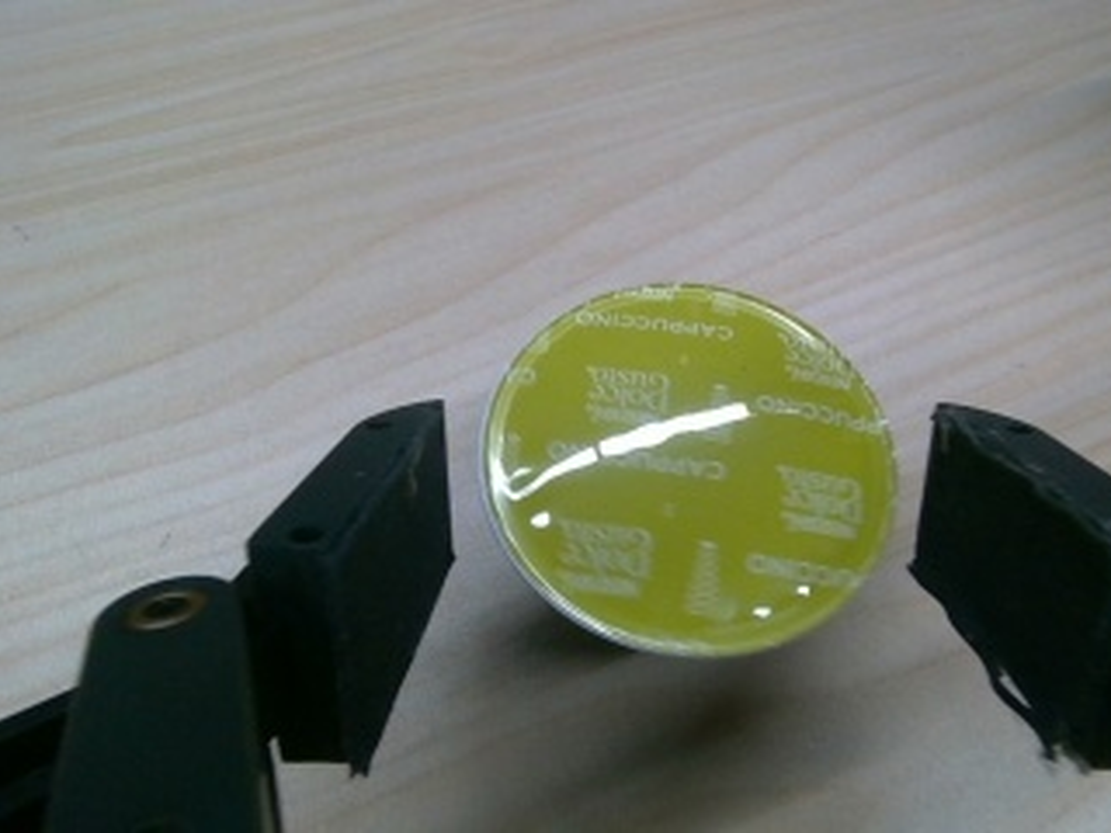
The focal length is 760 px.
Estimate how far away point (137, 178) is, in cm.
16.8
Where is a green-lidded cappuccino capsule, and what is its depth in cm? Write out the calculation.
Location: (689, 477)
Edge pixels: (484, 470), (894, 470)
Apparent span = 894 − 484 = 410 px
True span ≈ 4.6 cm
Distance = focal length × true span ÷ apparent span = 760 × 4.6 ÷ 410 = 8.5 cm
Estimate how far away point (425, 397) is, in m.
0.142
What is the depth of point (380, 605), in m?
0.074
